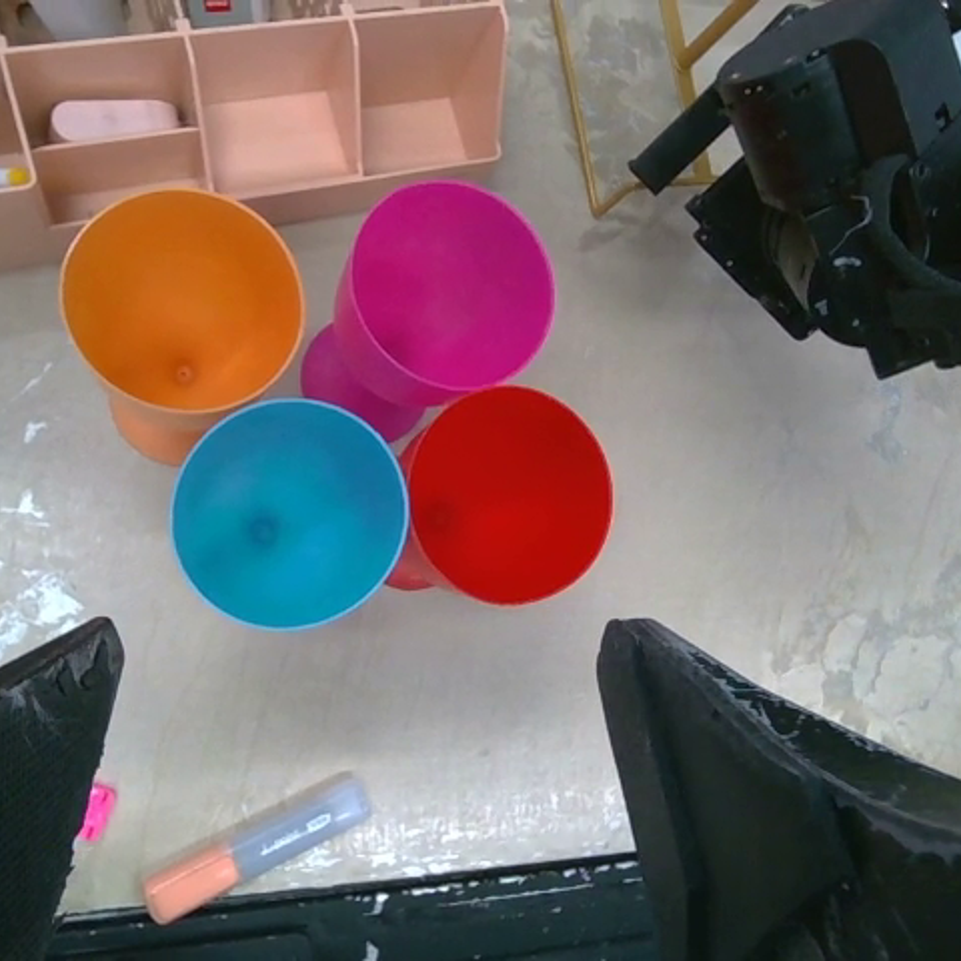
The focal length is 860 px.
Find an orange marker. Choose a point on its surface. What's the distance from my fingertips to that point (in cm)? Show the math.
Where the fingertips would meet: at (378, 634), depth ≈ 14.8 cm
Orange marker: at (259, 845), depth ≈ 43.1 cm
Ahead = object depth − fingertip depth = 43.1 − 14.8 = 28.3 cm
Right of the fingertips ≈ -7.5 cm
Down from the fingertips ≈ 15.4 cm
Straight-line distance = √(ahead² + right² + down²) = √(28.3² + (-7.5)² + 15.4²) = 33.1 cm
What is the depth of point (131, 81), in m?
0.413
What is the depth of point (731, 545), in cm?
54.2
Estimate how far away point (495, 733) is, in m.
0.486
